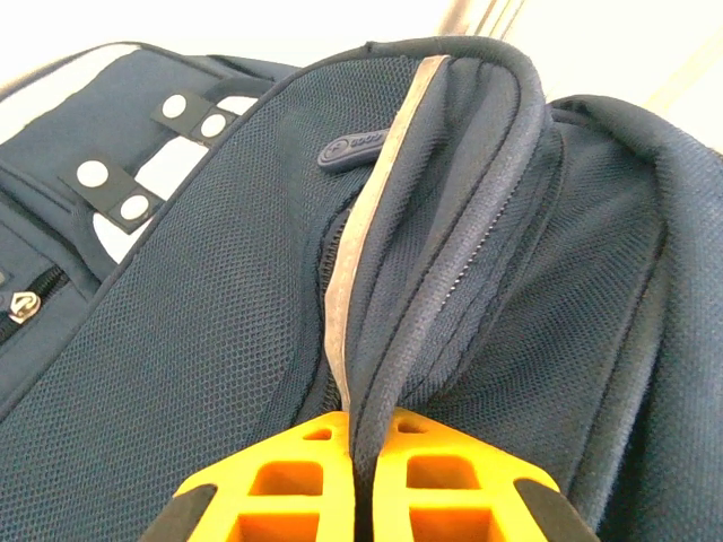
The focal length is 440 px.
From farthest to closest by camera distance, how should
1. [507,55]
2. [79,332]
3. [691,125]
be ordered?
[691,125], [79,332], [507,55]

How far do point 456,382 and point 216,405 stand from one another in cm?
6.1

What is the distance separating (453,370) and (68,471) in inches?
3.99

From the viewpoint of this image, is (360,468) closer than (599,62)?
Yes

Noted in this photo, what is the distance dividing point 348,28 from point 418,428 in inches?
20.81

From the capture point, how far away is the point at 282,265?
0.123 meters

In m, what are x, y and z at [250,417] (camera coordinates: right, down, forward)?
(-0.027, 0.036, 0.110)

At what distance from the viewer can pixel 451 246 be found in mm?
74

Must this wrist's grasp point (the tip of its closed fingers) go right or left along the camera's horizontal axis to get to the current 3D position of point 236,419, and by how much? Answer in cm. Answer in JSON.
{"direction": "left", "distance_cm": 3.2}

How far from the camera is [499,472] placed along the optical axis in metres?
0.065

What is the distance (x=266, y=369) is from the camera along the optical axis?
0.372 ft

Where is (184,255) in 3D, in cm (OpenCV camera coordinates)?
(-5.1, -0.5, 13.0)

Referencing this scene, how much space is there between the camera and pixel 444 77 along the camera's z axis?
0.104 metres

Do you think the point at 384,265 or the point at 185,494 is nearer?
the point at 185,494

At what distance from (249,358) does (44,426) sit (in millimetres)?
58

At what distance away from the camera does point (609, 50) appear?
56.2 cm

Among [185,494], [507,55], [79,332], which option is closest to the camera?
[185,494]

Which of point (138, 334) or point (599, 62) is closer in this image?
point (138, 334)

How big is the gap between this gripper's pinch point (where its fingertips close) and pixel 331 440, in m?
0.019

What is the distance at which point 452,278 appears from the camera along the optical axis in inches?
2.90

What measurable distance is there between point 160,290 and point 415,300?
0.087 metres

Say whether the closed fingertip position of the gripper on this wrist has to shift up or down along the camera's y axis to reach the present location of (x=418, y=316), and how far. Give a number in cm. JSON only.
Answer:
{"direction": "up", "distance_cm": 2.7}

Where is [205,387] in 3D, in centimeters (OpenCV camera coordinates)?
(-4.0, 3.0, 11.5)

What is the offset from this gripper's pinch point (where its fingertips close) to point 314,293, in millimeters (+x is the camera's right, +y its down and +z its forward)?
(-13, -29, 22)

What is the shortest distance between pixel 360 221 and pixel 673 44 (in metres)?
0.617

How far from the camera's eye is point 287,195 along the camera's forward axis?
0.131m

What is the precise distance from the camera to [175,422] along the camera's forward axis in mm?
113
